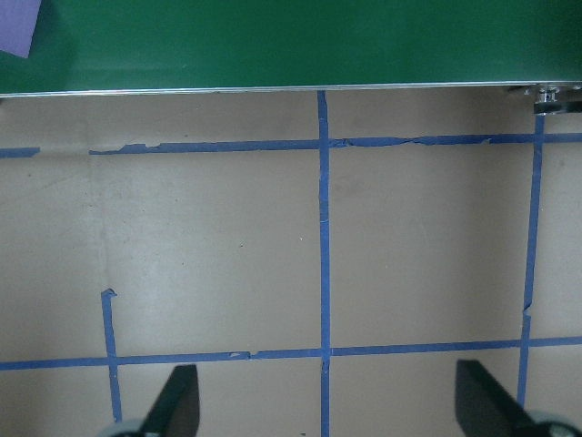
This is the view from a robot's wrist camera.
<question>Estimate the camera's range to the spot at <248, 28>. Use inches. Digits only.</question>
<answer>14.5</answer>
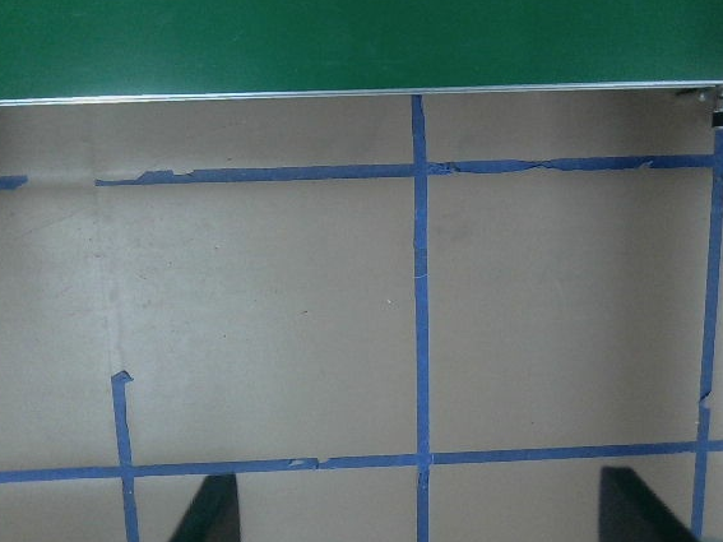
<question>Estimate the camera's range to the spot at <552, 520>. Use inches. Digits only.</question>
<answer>20.1</answer>
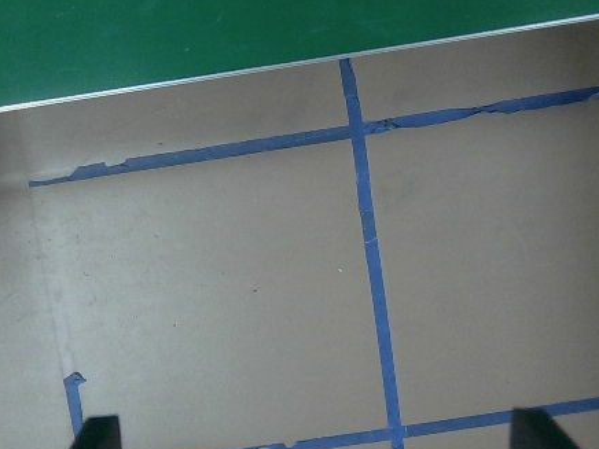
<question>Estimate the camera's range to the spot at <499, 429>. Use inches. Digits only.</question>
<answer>20.6</answer>
